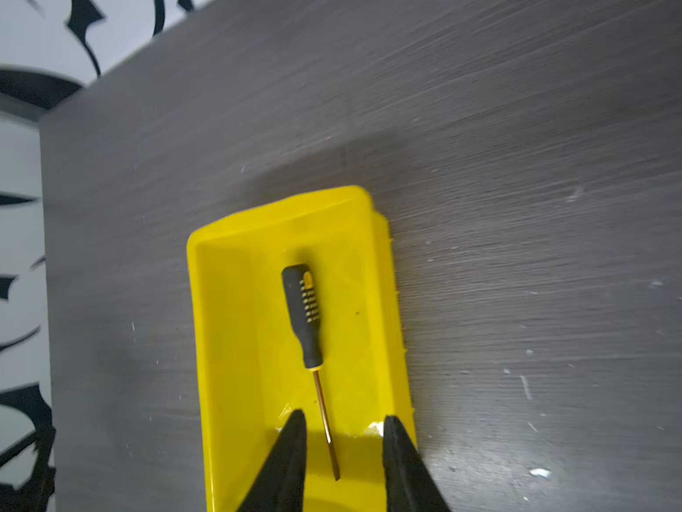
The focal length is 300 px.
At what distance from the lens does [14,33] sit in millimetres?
464

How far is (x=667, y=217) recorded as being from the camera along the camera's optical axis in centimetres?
18.3

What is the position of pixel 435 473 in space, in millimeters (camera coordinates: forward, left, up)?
(246, -81, -172)

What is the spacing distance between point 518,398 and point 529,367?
0.080ft

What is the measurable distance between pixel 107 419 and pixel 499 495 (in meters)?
0.566

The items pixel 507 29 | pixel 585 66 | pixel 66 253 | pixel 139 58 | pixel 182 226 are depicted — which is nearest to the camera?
pixel 585 66

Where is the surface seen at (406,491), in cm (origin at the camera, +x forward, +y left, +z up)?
(6.3, -1.4, -4.8)

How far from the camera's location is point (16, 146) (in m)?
0.576

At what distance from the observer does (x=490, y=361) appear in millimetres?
229

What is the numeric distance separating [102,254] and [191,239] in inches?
13.41

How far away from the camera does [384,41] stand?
0.910 ft

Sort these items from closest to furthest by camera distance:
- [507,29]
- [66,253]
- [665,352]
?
[665,352] → [507,29] → [66,253]

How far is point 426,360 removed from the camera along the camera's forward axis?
25.2 centimetres

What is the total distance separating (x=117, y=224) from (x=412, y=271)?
18.84 inches

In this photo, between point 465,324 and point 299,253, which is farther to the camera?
point 299,253

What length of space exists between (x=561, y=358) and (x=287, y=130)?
0.318m

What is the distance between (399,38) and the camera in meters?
0.271

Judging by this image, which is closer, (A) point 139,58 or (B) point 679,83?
(B) point 679,83

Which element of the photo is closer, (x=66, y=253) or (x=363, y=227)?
(x=363, y=227)

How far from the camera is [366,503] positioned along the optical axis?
0.826 feet

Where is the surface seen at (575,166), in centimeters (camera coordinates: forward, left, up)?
(20.6, -16.9, 6.0)

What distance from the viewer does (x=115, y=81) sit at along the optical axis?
0.502m

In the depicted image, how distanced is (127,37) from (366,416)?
23.69 inches
